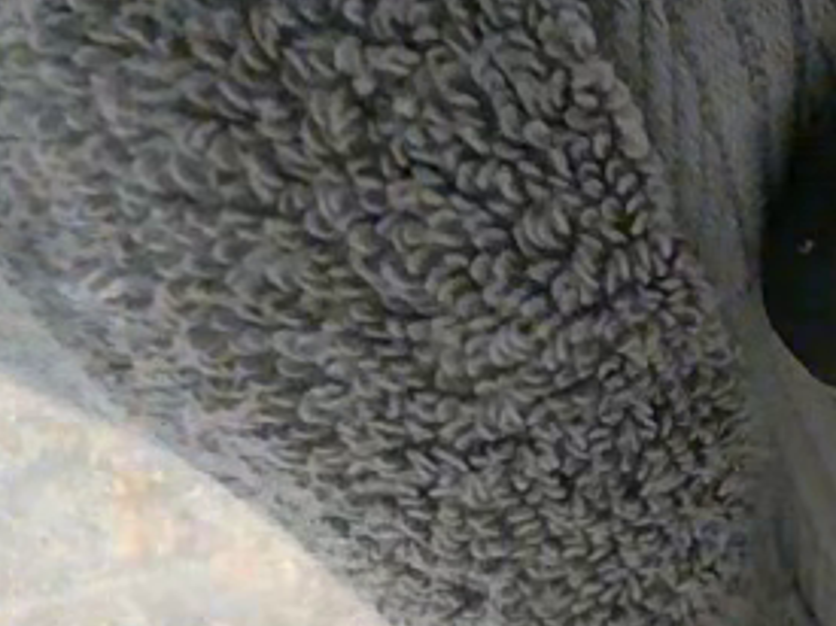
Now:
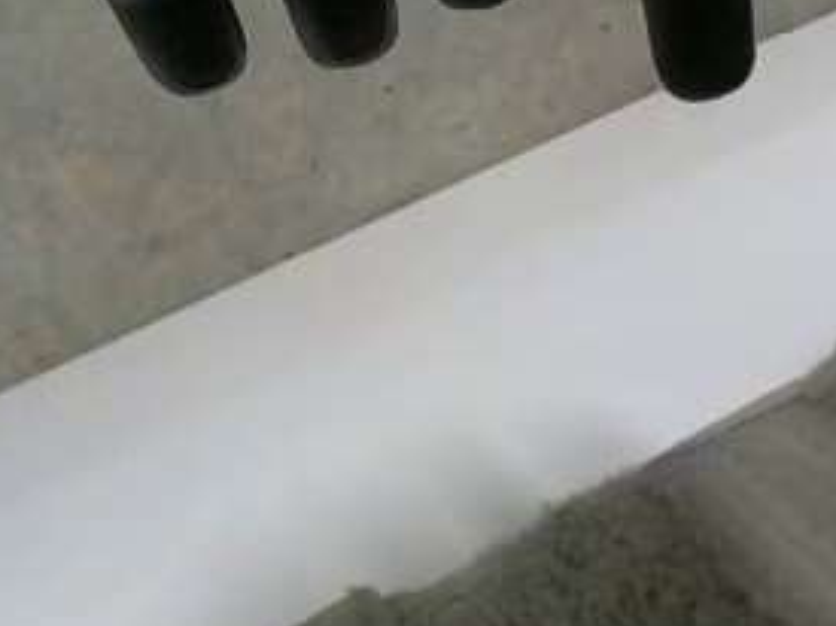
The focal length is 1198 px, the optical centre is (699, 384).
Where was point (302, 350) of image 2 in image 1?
out of view
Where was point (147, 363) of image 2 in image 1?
out of view
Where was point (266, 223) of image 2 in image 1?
out of view
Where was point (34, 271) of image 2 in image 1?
out of view
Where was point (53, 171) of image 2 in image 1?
out of view
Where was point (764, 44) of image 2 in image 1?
out of view
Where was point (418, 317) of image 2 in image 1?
out of view
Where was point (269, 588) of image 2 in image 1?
out of view
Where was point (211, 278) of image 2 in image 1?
out of view
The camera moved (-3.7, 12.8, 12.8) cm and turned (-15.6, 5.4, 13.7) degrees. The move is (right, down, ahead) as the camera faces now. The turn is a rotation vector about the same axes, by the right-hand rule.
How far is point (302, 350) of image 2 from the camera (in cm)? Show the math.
Match in image 1: out of view, so can't triangulate
Depth ~ 42.8 cm
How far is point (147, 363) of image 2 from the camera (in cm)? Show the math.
Match in image 1: out of view, so can't triangulate
Depth ~ 46.4 cm
